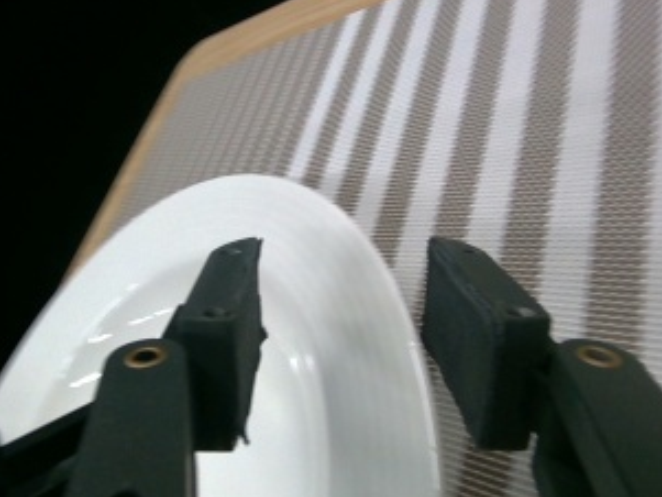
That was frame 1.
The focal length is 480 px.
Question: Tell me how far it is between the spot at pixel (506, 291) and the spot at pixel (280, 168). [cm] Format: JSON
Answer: {"result_cm": 15.8}

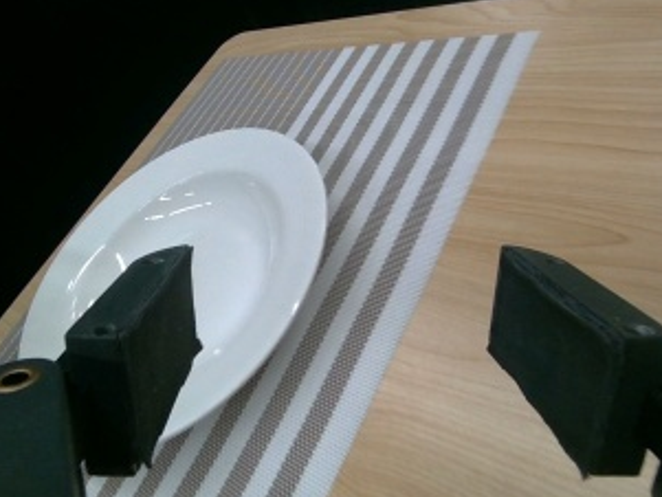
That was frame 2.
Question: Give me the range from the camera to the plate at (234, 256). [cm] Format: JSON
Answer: {"result_cm": 29.8}

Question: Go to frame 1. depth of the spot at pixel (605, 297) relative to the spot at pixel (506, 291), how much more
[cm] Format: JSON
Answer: {"result_cm": 3.9}

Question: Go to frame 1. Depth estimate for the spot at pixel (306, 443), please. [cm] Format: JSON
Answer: {"result_cm": 14.2}

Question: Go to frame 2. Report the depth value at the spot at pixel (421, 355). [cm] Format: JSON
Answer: {"result_cm": 21.3}

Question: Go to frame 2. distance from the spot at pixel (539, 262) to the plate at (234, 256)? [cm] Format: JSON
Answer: {"result_cm": 23.0}

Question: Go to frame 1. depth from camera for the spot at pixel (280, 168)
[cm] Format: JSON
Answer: {"result_cm": 22.0}

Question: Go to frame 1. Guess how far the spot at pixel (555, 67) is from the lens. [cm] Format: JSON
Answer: {"result_cm": 15.7}

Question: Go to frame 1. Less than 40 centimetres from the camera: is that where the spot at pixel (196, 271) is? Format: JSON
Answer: {"result": true}

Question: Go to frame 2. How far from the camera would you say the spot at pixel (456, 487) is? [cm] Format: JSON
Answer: {"result_cm": 17.8}

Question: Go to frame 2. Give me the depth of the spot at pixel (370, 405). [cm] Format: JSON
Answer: {"result_cm": 20.9}

